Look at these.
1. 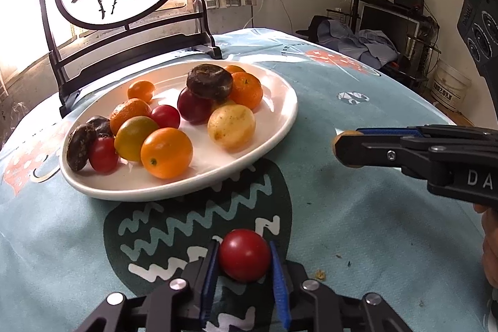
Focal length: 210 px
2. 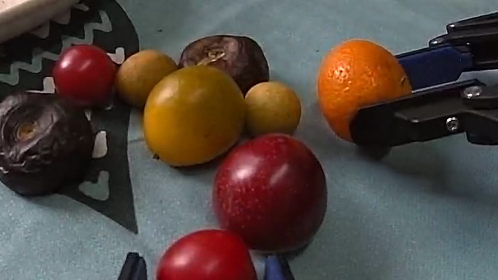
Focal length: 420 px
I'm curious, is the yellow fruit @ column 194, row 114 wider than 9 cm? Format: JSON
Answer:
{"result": false}
